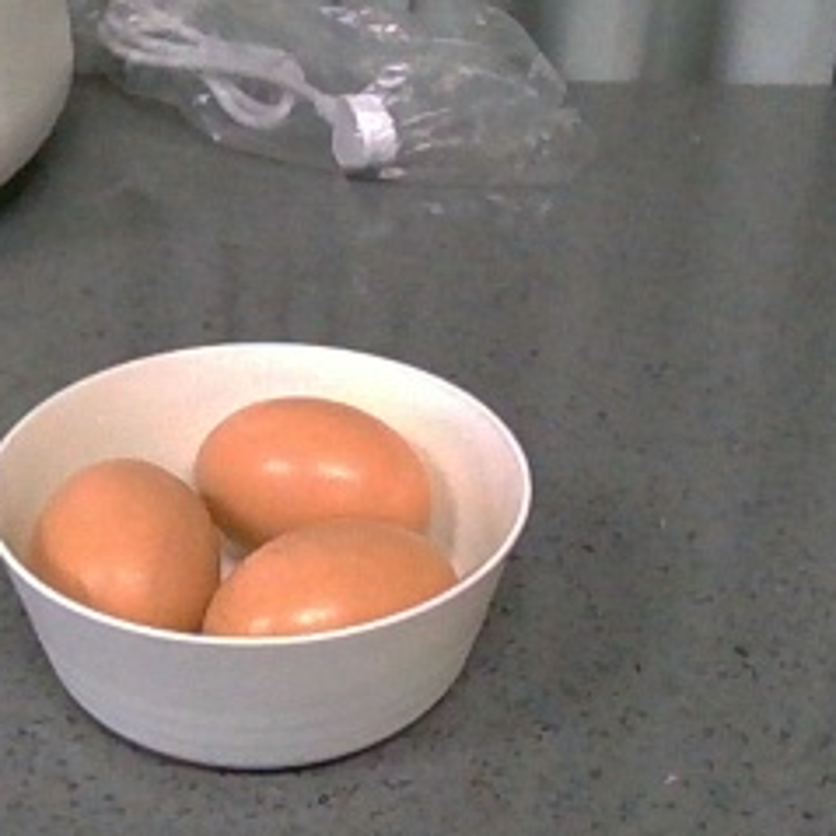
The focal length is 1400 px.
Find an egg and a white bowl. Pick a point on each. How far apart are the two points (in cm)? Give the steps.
Egg: at (124, 540), depth ≈ 29.6 cm
White bowl: at (257, 704), depth ≈ 27.2 cm
Difference across the image ≈ 4.2 cm
Depth difference = 29.6 - 27.2 = 2.4 cm
Distance = √(difference across the image² + depth difference²) = √(4.2² + 2.4²) = 4.8 cm
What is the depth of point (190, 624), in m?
0.294
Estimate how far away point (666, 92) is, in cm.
70.8
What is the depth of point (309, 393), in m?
0.352
